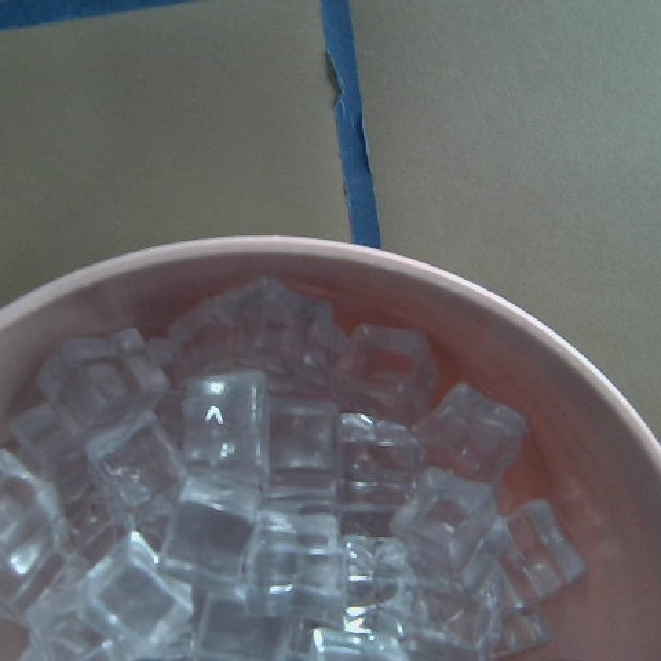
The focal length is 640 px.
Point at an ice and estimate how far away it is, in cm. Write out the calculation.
Pixel: (471, 434)
Opposite edges: (431, 413), (513, 459)
Size in pixels = sqrt((513 - 431)**2 + (459 - 413)**2) = 94 px
Real size ~ 2.7 cm
Depth = focal length * real size / size in pixels = 640 * 2.7 / 94 = 18.4 cm
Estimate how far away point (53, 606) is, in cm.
17.6
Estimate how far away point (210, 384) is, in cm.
16.2
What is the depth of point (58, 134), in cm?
22.3
